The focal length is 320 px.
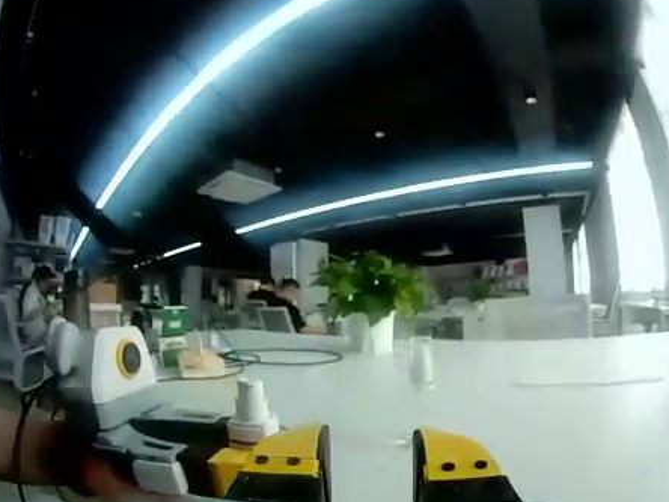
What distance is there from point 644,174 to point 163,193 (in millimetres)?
5969

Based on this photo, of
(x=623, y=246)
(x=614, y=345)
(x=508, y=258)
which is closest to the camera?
(x=614, y=345)

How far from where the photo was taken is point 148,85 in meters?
2.31

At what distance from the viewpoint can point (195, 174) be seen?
401.0 centimetres

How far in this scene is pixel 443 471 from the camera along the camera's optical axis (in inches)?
2.68

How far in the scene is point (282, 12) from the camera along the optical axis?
1562 mm

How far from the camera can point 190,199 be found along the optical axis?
463.1 centimetres

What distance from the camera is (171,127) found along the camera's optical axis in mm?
3020

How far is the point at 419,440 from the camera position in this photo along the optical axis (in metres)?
0.09

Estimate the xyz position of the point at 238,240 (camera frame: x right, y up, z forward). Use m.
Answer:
(-1.854, 0.222, 6.008)

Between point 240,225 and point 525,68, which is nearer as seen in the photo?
point 525,68

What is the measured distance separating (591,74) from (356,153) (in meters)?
2.74

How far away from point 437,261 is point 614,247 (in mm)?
3024

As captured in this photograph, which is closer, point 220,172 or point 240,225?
point 220,172

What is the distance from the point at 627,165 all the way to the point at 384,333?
3.39 metres

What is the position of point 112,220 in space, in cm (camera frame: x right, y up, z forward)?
(-418.2, 64.5, 491.0)

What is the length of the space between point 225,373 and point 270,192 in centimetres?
393.5

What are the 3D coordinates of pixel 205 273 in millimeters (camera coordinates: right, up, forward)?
(-2413, -377, 5627)

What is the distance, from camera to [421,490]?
0.212 ft

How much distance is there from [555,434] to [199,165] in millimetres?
4311

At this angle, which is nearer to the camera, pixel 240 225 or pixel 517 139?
pixel 517 139

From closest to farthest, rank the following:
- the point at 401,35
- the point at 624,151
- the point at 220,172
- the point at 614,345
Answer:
the point at 614,345 < the point at 401,35 < the point at 624,151 < the point at 220,172

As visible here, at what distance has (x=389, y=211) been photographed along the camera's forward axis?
16.712ft
